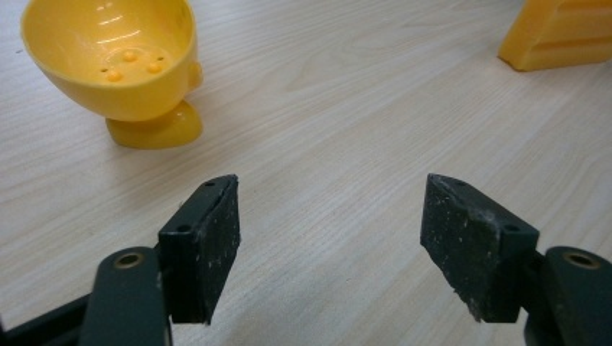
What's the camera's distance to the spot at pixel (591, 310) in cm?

Approximately 5.0 centimetres.

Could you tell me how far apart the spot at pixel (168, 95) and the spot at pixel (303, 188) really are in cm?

They're about 8.1 centimetres apart.

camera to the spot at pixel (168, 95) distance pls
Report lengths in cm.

14.9 centimetres or so.

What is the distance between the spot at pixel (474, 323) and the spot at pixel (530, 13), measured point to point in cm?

That's roughly 26.0 centimetres.

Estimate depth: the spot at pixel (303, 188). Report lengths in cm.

The spot at pixel (303, 188) sits about 16.7 centimetres away.

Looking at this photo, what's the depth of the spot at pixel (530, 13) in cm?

That's 25.7 centimetres.

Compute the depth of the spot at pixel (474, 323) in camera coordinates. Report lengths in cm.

Estimated at 12.8 centimetres.

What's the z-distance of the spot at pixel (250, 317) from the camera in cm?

About 12.3 centimetres from the camera.

